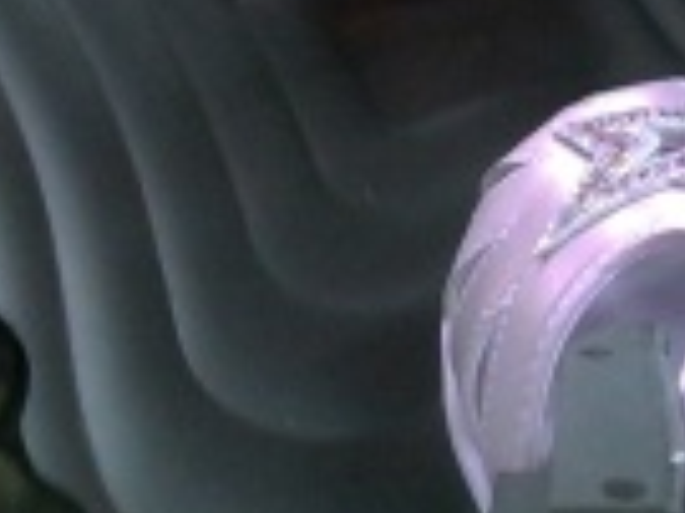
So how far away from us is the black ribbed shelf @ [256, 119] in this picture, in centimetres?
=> approximately 26.2 cm
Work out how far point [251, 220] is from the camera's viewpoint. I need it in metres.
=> approximately 0.244 m
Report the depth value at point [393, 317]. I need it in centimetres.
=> approximately 23.0 cm
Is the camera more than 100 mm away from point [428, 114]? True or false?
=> true
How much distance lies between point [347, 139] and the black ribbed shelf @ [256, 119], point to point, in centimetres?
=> approximately 2.1 cm
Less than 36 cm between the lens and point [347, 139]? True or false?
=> true
